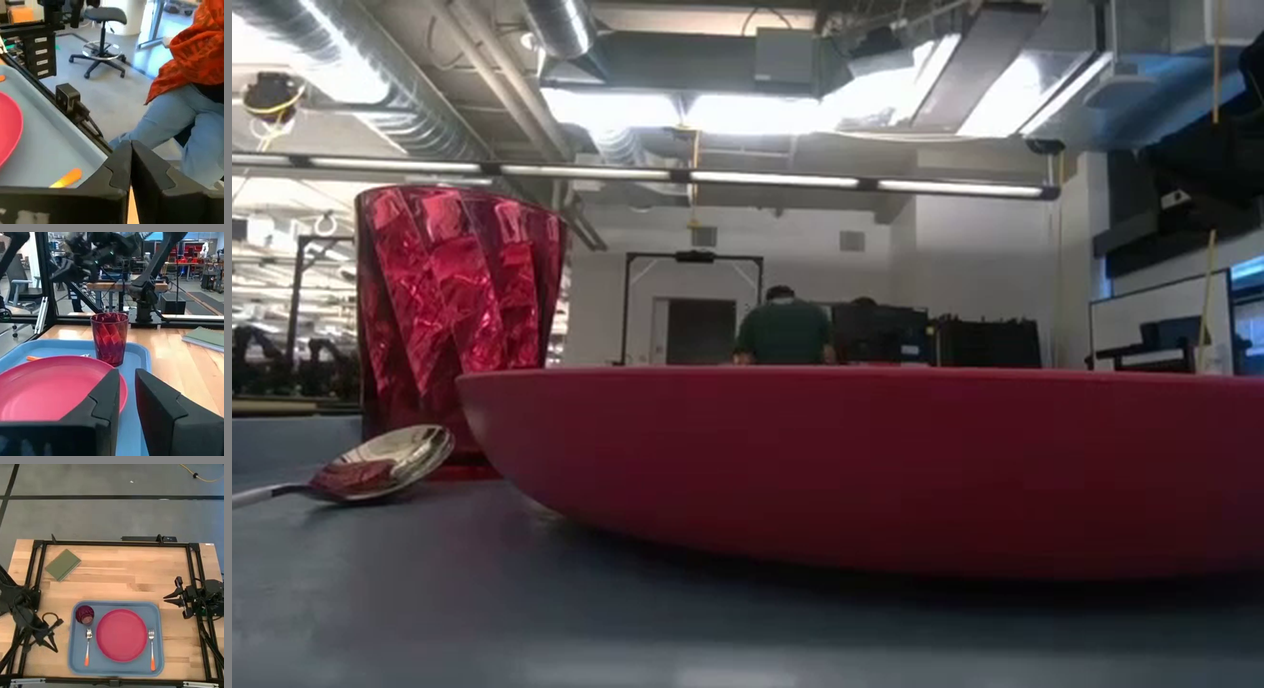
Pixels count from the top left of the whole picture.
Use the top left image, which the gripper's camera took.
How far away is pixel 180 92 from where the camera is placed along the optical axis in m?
0.789

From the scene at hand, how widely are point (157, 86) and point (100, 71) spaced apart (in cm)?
130.6

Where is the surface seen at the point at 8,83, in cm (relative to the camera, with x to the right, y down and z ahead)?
(-24.0, -6.6, 46.3)

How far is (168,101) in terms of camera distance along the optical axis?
0.816 metres

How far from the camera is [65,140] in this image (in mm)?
356

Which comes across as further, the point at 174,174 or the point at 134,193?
the point at 134,193

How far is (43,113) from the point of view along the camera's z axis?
0.396 metres

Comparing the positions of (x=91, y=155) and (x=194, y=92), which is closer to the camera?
(x=91, y=155)

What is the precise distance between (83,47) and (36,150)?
2.307 m

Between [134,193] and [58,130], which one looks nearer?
[134,193]

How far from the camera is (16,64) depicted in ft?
1.796

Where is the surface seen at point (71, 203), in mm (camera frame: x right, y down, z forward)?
(-7, 16, 35)

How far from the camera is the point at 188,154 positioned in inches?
31.75

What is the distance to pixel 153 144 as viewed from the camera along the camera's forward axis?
0.938 meters

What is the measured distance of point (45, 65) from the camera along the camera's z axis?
0.804 m

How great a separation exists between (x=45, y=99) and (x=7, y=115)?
0.077 m

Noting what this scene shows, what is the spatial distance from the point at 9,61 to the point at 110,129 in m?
0.984
